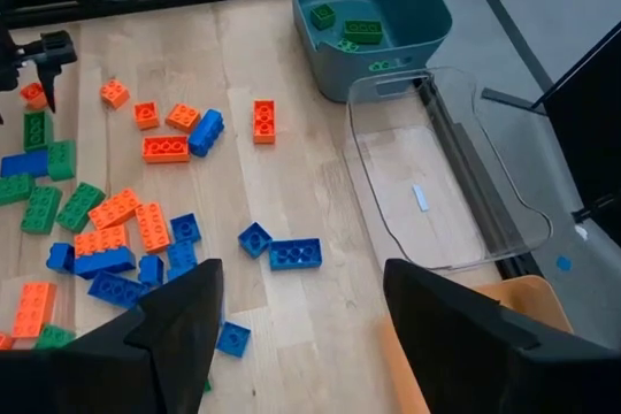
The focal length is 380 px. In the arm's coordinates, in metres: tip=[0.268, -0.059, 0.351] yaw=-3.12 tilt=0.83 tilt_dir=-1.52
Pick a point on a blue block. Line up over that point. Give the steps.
Blue block: pixel (293, 253)
Spot straight below the gripper: (287, 368)
Offset right in the image ≈ 0.009 m
Offset up in the image ≈ 0.134 m
Image right, in the arm's axes = (cos(yaw), sin(yaw)) = (cos(-3.12), sin(-3.12)) = (-1.000, -0.022)
Image up, in the arm's axes = (-sin(yaw), cos(yaw)) = (0.022, -1.000)
Move = offset right × image right + offset up × image up = 0.009 × (-1.000, -0.022) + 0.134 × (0.022, -1.000) = (-0.006, -0.134) m
Target = tip + move = (0.268, -0.059) + (-0.006, -0.134) = (0.262, -0.193) m
Distance to move = √((-0.006)² + (-0.134)²) = 0.134 m
Lined up before the move (within 0.02 m)? 0.134 ≥ 0.02, so no
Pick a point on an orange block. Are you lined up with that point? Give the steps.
Orange block: pixel (40, 291)
Spot straight below the gripper: (287, 368)
Offset right in the image ≈ -0.294 m
Offset up in the image ≈ 0.079 m
Image right, in the arm's axes = (cos(yaw), sin(yaw)) = (cos(-3.12), sin(-3.12)) = (-1.000, -0.022)
Image up, in the arm's axes = (-sin(yaw), cos(yaw)) = (0.022, -1.000)
Move = offset right × image right + offset up × image up = -0.294 × (-1.000, -0.022) + 0.079 × (0.022, -1.000) = (0.296, -0.073) m
Target = tip + move = (0.268, -0.059) + (0.296, -0.073) = (0.564, -0.132) m
Distance to move = √(0.296² + (-0.073)²) = 0.305 m
Lined up (within 0.02 m)? 0.305 ≥ 0.02, so no
